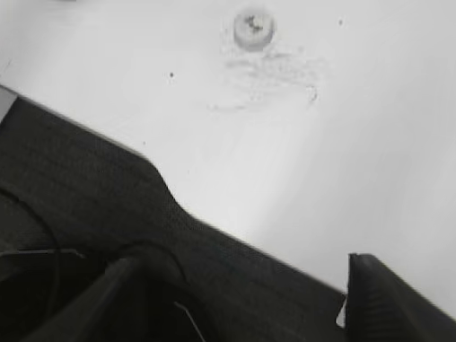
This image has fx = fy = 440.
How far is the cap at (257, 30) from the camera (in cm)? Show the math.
Physical size: about 3.1 cm
Endpoints: (233, 30), (274, 30)
Apparent size = 274 - 233 = 41 px
Distance from the camera = focal length * physical size / apparent size = 440 * 3.1 / 41 = 33.3 cm
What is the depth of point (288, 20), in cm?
34.4
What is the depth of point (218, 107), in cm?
32.8
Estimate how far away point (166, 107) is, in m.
0.328
